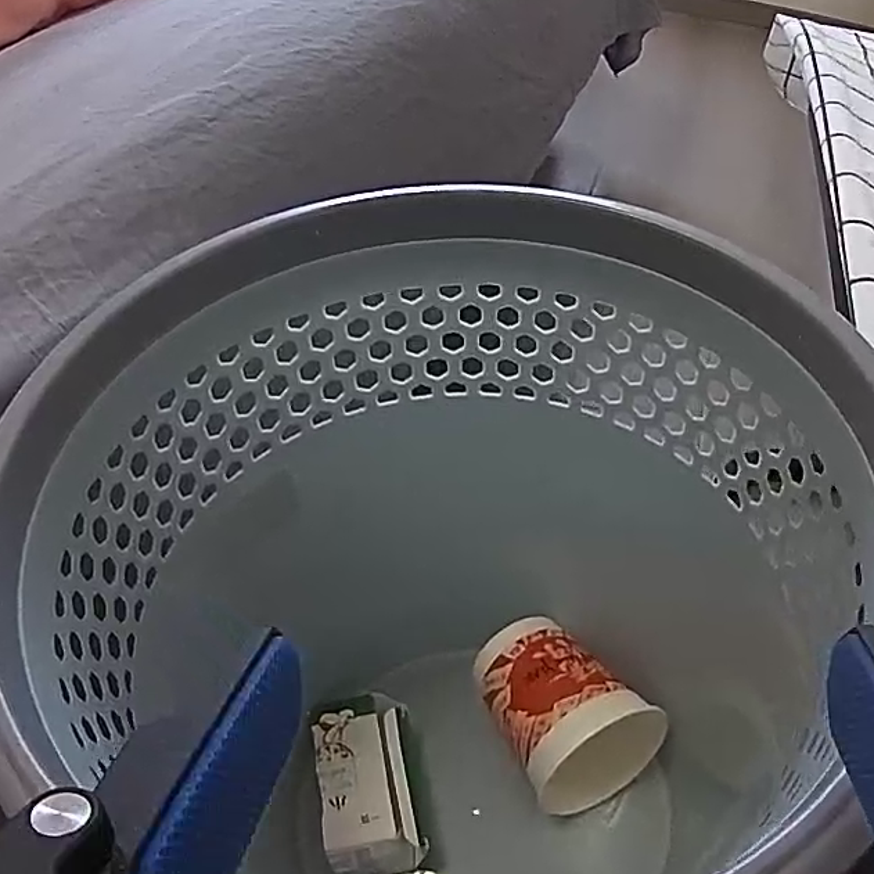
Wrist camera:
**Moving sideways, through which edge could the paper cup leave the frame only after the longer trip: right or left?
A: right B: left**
B

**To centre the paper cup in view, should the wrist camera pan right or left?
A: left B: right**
B

